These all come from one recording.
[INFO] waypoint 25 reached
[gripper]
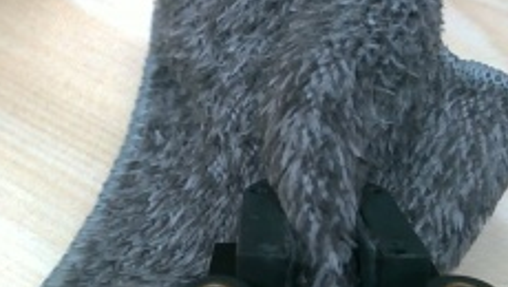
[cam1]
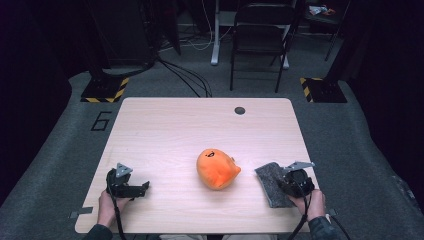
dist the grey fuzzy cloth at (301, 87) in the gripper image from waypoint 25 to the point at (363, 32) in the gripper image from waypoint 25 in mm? 16 mm.
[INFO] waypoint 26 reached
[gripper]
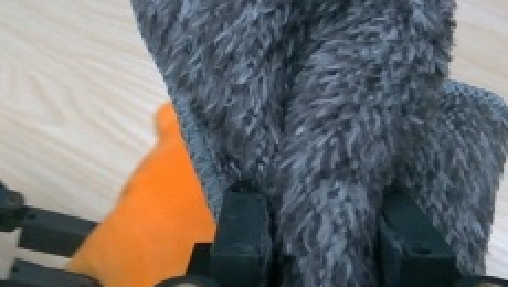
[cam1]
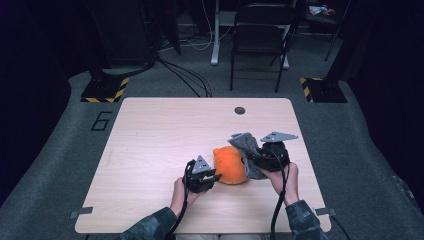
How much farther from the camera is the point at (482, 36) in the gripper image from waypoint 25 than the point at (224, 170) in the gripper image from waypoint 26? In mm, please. 69 mm.
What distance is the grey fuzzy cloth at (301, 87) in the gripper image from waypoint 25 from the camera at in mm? 91 mm.
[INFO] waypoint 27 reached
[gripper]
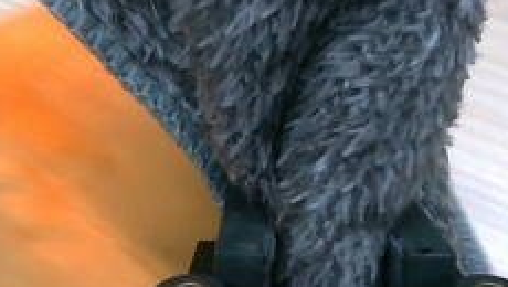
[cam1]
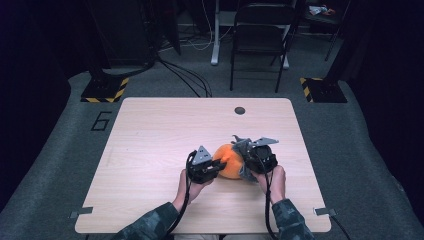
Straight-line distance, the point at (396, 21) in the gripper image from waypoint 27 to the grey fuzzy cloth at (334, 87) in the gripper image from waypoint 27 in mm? 14 mm.
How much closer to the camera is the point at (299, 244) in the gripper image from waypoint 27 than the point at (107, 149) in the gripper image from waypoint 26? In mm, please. 257 mm.
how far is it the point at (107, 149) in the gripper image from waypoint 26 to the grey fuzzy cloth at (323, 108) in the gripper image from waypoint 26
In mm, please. 268 mm.
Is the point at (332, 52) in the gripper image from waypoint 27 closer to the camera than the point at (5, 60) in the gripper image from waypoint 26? Yes.
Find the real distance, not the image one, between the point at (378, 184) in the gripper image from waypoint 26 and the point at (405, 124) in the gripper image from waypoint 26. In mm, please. 14 mm.
